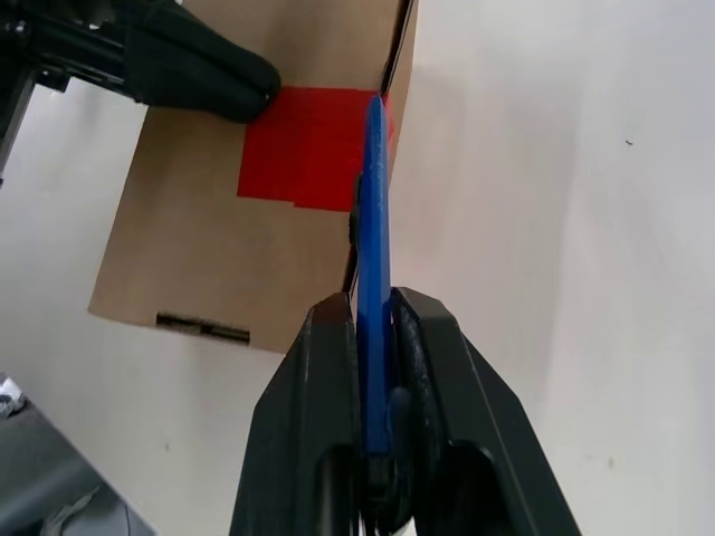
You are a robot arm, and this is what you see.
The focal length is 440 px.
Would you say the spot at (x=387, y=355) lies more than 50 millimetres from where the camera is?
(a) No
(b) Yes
(b) Yes
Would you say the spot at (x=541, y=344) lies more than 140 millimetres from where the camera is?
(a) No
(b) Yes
(b) Yes
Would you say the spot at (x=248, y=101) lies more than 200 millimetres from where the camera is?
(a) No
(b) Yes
(a) No
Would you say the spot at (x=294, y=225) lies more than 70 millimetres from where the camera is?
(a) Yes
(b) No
(a) Yes
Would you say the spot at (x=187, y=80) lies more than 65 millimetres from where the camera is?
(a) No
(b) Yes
(b) Yes
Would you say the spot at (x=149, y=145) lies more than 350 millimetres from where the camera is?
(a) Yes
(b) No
(b) No
